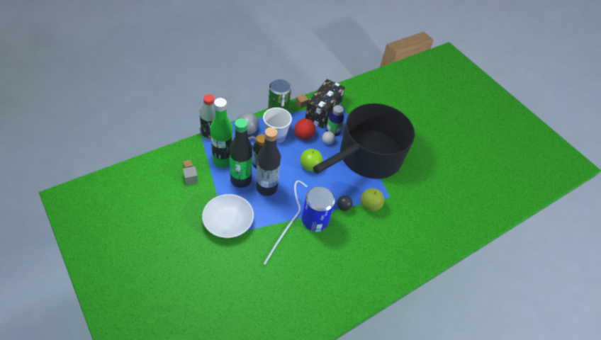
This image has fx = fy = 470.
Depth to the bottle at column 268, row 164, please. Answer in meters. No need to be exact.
1.2
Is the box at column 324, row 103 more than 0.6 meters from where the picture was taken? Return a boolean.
true
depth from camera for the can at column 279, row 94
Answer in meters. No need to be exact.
1.4
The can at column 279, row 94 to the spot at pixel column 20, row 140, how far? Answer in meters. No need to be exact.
1.6
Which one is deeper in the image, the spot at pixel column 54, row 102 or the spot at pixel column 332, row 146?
spot at pixel column 54, row 102
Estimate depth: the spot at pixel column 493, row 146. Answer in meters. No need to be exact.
1.5
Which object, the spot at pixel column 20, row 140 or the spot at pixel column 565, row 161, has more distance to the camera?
spot at pixel column 20, row 140
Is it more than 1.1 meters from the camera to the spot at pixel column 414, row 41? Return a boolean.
true
